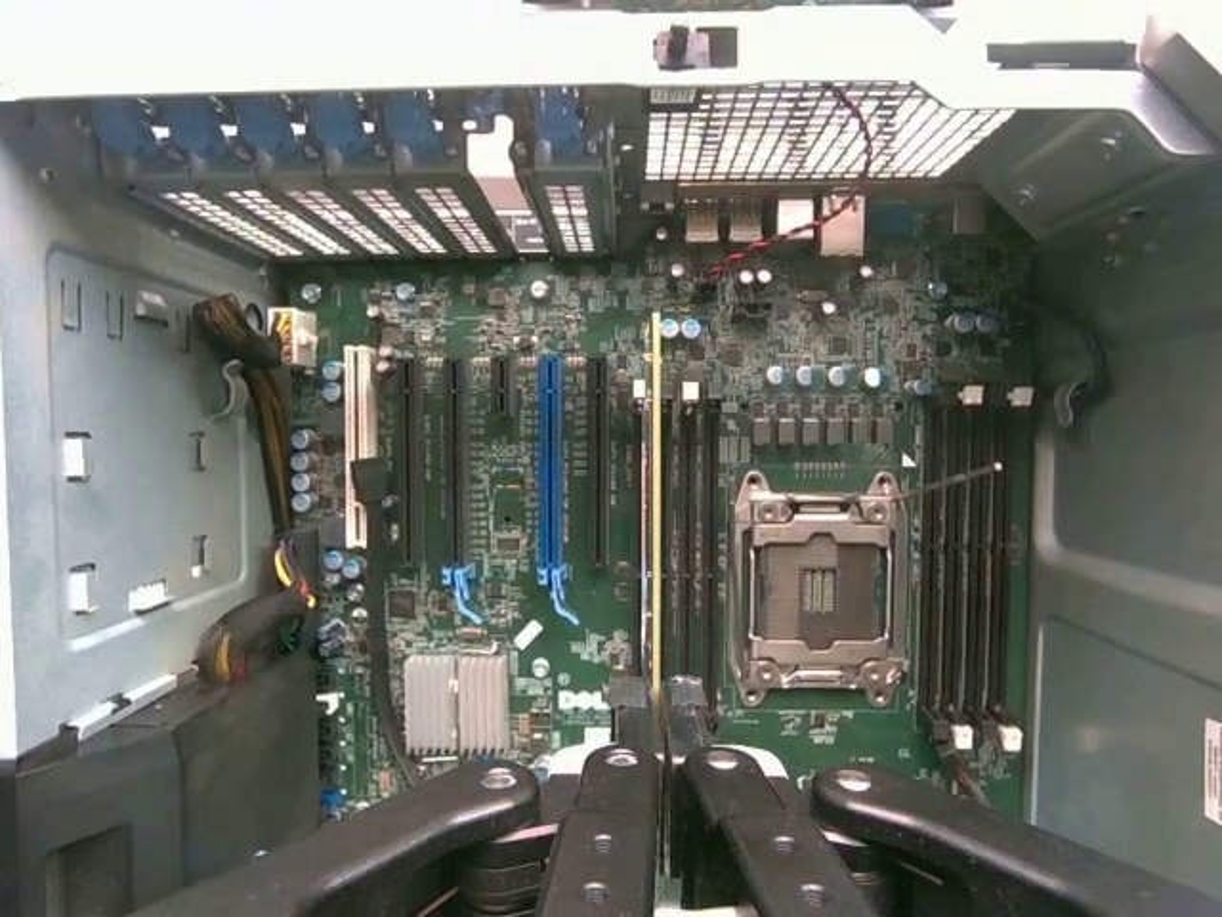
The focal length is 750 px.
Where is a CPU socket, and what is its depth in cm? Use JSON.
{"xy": [816, 558], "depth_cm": 32.3}
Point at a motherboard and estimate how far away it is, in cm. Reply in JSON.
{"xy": [745, 478], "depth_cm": 32.5}
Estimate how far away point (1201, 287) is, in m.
0.232
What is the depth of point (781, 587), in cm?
32.4
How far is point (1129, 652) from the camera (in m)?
0.262
